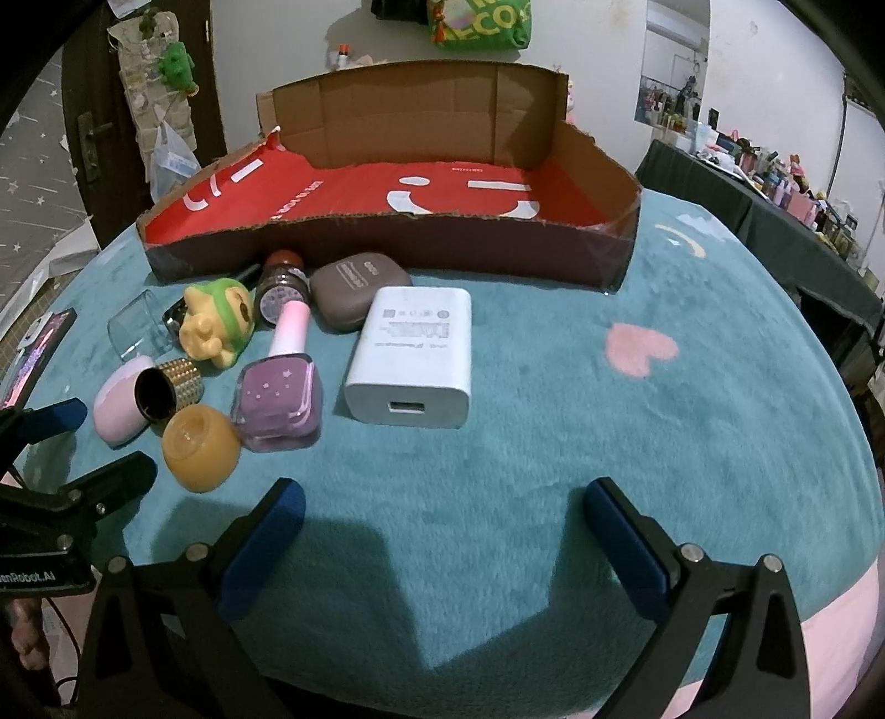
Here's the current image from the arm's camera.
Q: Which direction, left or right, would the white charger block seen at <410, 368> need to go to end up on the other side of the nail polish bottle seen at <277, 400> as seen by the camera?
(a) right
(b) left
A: b
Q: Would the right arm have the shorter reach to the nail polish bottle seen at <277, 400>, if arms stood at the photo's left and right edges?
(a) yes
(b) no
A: b
